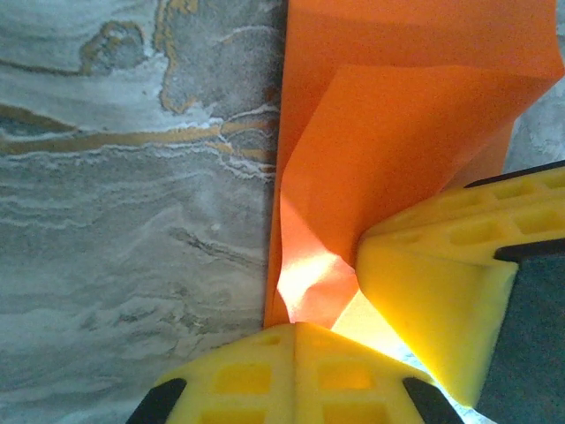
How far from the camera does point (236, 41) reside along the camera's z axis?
0.061m

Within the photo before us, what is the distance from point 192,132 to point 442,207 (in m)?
0.068

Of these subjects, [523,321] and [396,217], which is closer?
[523,321]

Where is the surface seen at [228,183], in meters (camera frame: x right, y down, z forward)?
(-0.012, -0.006, 0.069)

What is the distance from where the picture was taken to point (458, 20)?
3.43 inches

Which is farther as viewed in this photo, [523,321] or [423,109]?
[423,109]

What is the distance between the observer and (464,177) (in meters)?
0.111

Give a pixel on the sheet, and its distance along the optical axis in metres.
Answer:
(406, 115), 0.085 metres

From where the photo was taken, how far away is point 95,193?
0.056 metres

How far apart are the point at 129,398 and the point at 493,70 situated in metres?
0.124

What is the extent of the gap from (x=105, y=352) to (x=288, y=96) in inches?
2.41

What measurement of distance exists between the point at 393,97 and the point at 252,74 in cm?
3.6

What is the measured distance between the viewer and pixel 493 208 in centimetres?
8.1

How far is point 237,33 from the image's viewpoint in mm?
61

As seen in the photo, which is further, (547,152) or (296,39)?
(547,152)

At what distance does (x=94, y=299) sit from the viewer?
0.062 m

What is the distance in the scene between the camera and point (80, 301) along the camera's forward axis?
0.198 feet

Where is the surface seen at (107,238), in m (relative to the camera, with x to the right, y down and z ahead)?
(-0.031, 0.005, 0.060)
